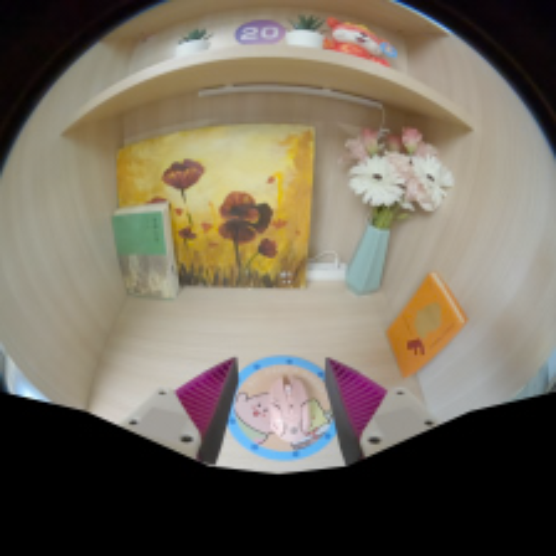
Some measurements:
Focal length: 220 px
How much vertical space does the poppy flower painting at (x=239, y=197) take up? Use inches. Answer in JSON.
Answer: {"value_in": 15.1}
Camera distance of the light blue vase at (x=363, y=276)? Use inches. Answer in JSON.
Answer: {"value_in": 19.9}
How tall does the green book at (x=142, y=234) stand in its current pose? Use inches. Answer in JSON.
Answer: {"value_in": 9.1}
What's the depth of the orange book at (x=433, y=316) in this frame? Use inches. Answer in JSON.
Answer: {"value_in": 12.6}
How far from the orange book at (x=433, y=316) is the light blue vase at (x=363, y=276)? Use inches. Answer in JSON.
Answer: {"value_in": 8.4}
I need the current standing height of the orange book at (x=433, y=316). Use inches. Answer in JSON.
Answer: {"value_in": 7.6}
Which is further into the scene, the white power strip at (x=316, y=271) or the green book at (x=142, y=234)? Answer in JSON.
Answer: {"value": "white power strip"}
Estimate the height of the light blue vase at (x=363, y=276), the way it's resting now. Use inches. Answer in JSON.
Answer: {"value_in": 7.7}
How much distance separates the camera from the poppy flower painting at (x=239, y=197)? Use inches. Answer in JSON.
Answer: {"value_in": 17.6}
